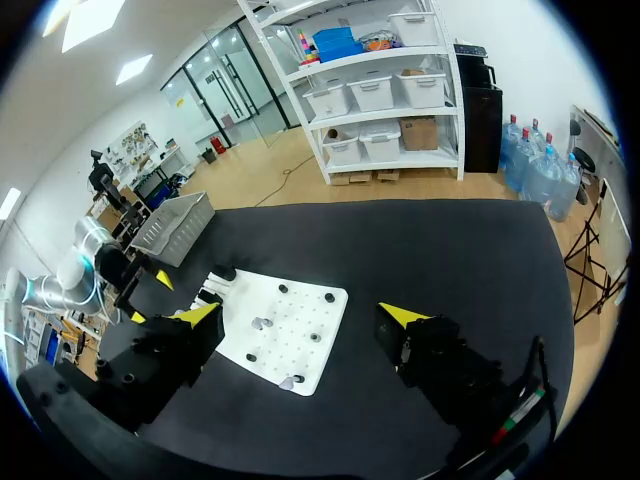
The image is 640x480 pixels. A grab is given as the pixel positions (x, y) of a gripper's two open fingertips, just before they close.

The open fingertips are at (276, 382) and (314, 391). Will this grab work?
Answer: Yes

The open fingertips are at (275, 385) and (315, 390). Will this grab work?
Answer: Yes

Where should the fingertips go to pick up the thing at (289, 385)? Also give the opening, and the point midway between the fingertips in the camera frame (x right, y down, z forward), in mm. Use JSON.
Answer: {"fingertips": [[280, 376], [312, 391]], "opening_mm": 49, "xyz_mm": [-14, 190, 216]}

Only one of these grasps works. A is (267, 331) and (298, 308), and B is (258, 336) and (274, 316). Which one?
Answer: B

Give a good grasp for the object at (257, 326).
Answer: [[251, 337], [279, 314]]

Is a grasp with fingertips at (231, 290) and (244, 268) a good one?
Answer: No

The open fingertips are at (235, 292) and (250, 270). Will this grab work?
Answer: No

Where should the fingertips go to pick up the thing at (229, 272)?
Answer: [[217, 286], [231, 262]]

